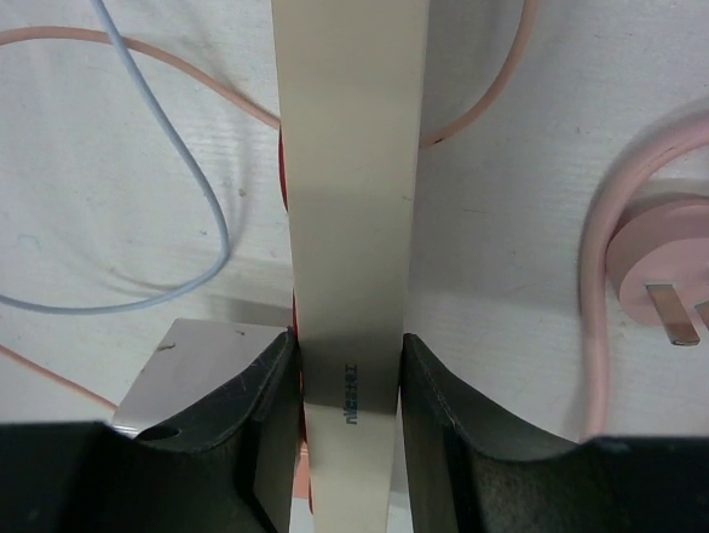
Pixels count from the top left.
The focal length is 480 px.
Q1. Which way does the plug @ (x=669, y=270) travel if it's shoved outward, away from the photo's middle, left or right?
A1. right

Q2. With only rightward moves allowed in the camera's view, which of the beige power strip @ (x=350, y=44) or the plug @ (x=669, y=270) should be moved to close the gap between them?
A2. the beige power strip

Q3. A graduated filter darkens the photo progressively toward its top edge. Which of the plug @ (x=669, y=270) or the beige power strip @ (x=350, y=44) gets darkened more?
A3. the beige power strip

